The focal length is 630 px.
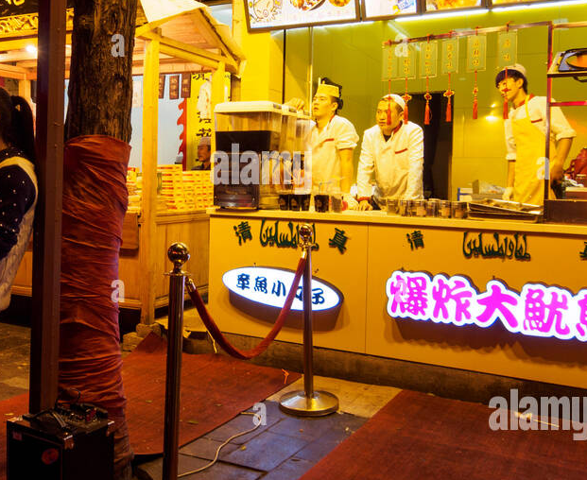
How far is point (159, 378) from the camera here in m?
6.11

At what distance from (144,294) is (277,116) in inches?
105

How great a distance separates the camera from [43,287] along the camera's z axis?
2978 millimetres

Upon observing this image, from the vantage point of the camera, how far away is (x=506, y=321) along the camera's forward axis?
552cm

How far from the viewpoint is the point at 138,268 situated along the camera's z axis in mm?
7589

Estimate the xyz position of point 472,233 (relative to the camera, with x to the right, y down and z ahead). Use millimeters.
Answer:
(1566, -62, 5635)

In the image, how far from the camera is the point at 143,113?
23.8 ft

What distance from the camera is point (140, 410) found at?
521 cm

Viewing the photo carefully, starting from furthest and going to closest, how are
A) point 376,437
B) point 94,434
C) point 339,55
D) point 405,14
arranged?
point 339,55
point 405,14
point 376,437
point 94,434

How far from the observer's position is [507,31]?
22.0 ft

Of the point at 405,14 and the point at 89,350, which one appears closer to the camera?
the point at 89,350

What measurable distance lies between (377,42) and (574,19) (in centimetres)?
324

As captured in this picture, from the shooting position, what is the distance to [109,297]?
3.34 m

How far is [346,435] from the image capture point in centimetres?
491

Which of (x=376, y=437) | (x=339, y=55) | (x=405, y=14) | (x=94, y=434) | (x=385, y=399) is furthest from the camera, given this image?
(x=339, y=55)

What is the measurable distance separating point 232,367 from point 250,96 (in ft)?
12.1

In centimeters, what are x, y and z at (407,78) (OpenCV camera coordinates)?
(132, -189, 732)

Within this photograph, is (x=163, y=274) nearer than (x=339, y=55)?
Yes

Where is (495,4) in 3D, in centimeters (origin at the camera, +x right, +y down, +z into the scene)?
(216, -255, 677)

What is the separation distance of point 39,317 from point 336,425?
112 inches

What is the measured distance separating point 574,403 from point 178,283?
3820 mm

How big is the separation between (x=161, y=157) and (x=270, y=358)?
462 centimetres

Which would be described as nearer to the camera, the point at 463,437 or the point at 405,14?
the point at 463,437
